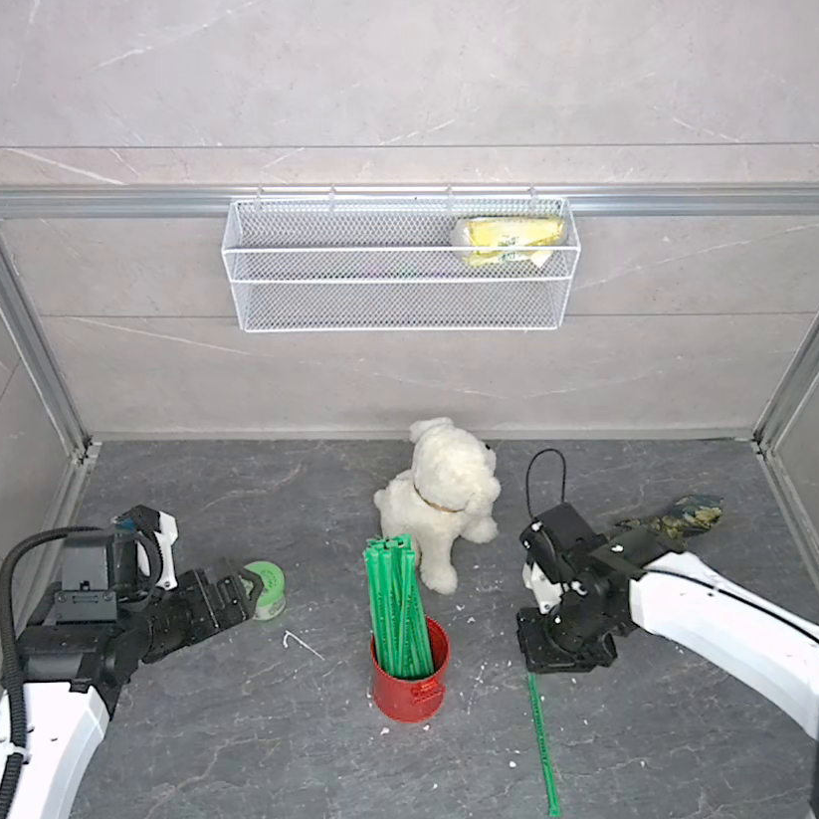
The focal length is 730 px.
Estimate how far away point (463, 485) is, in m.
0.93
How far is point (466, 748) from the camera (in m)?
0.90
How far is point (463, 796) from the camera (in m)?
0.86
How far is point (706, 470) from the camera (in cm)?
119.1
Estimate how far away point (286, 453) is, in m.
1.21
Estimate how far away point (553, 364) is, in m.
1.16
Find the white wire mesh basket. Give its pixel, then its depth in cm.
(499, 264), 90.9 cm
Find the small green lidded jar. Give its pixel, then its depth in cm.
(272, 593), 99.1 cm
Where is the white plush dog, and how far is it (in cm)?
(447, 497), 94.5 cm
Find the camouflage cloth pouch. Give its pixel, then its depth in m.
(691, 515), 1.073 m
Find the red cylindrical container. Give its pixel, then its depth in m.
(408, 700), 0.853 m
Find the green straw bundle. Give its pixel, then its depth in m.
(404, 642), 0.863 m
